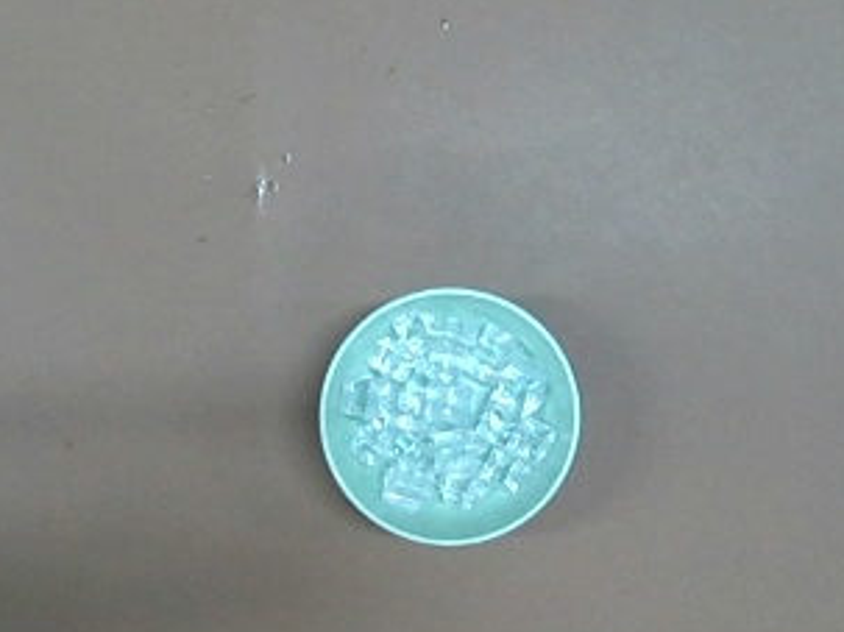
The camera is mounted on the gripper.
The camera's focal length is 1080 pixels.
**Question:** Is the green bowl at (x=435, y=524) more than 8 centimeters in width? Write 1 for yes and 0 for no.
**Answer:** 1

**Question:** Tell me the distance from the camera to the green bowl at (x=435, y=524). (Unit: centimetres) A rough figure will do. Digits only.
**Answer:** 59

